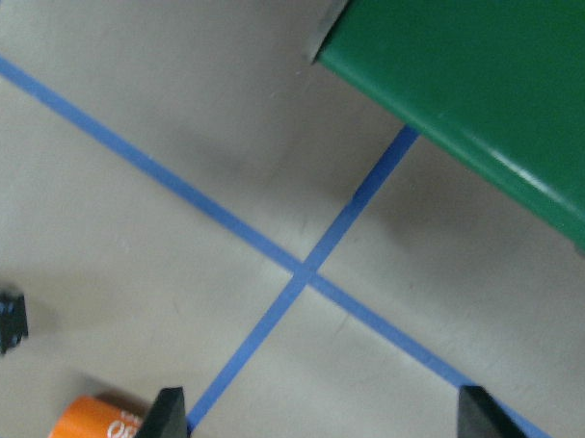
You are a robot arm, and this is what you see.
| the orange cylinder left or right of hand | left |
